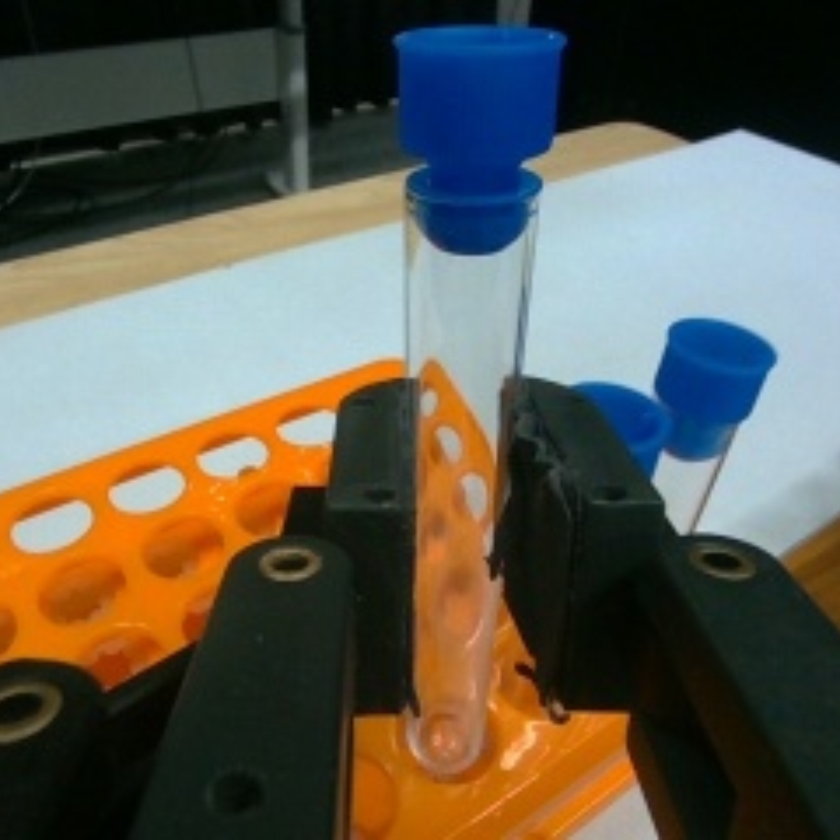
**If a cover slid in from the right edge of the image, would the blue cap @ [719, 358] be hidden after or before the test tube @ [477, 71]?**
before

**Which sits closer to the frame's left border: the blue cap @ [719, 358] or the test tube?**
the test tube

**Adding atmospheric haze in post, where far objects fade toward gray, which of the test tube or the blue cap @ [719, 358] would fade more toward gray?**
the blue cap

